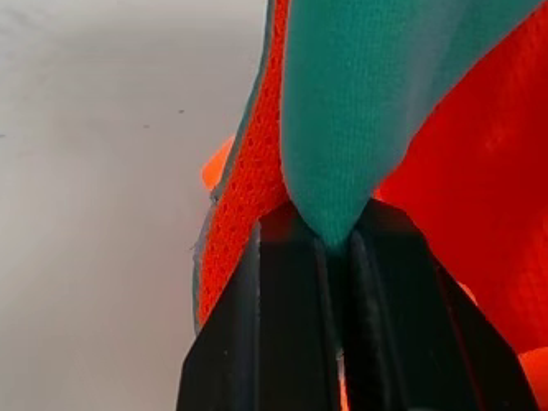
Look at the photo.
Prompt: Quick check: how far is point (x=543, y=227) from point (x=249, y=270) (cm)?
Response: Approximately 10.2 centimeters

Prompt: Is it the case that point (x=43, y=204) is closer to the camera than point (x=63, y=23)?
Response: Yep

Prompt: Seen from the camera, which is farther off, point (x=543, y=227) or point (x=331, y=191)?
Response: Point (x=543, y=227)

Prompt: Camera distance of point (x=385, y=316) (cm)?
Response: Approximately 6.7 centimeters

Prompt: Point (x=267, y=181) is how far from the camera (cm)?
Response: Approximately 9.2 centimeters

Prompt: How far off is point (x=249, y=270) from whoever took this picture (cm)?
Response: Approximately 7.4 centimeters

